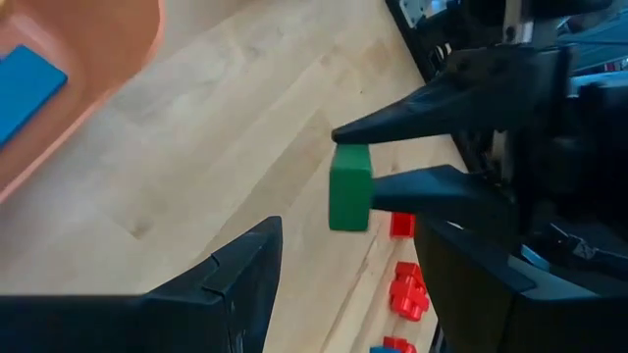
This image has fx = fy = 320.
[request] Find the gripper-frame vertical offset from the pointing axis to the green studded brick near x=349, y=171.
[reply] Shift 2.1 cm up.
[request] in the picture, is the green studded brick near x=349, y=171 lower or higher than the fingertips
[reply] The green studded brick near x=349, y=171 is higher in the picture.
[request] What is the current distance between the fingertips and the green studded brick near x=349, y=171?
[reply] I'd put it at 2.2 cm.
